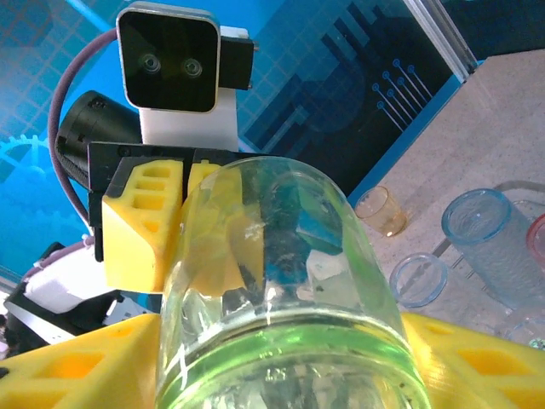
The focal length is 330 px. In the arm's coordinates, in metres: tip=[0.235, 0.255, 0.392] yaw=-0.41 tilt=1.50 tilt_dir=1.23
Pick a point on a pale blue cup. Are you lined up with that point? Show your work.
Pale blue cup: at (489, 245)
Where the gripper would land, going straight down: (278, 331)
Error right in the picture ~ 0.061 m
Error up in the picture ~ 0.184 m
Picture right, in the arm's axes = (cos(yaw), sin(yaw)) = (cos(-0.41), sin(-0.41)) = (0.917, -0.399)
Picture up, in the arm's axes = (-sin(yaw), cos(yaw)) = (0.399, 0.917)
Move = error right * picture right + error up * picture up = 0.061 * (0.917, -0.399) + 0.184 * (0.399, 0.917) = (0.129, 0.144) m
New position = tip + move = (0.235, 0.255) + (0.129, 0.144) = (0.364, 0.399) m
Distance to move = sqrt(0.129**2 + 0.144**2) = 0.193 m
Lined up (within 0.02 m)? 0.193 >= 0.02, so no
